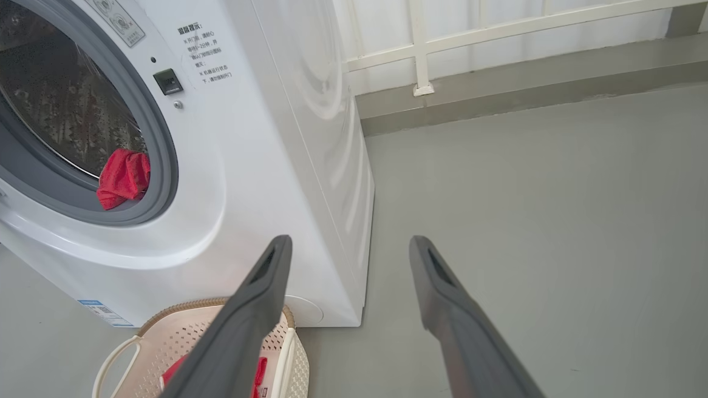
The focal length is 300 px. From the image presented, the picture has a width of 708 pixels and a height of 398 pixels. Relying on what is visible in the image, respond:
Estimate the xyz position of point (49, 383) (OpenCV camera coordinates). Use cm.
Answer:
(-65.7, 40.1, 58.3)

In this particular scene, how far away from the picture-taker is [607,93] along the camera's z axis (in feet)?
2.882

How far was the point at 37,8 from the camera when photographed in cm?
23.4

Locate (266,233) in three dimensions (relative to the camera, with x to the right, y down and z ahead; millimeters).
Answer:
(-110, 43, 369)

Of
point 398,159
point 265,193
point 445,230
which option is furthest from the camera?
point 398,159

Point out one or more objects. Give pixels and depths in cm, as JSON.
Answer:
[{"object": "white railing", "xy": [501, 31], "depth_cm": 94.1}]

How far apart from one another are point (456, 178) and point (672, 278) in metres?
0.422

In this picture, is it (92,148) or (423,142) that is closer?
(92,148)

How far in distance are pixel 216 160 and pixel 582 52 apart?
121.1 centimetres

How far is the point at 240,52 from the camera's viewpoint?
23.5 cm

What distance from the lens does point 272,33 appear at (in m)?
0.284

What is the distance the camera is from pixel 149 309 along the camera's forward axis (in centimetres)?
54.5

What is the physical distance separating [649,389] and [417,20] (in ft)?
3.215

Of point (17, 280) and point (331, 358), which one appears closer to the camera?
point (331, 358)

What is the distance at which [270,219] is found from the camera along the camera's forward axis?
1.162 feet

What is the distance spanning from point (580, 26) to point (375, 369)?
1.207 metres

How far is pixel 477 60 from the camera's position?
108.1cm

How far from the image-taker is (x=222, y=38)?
0.749ft
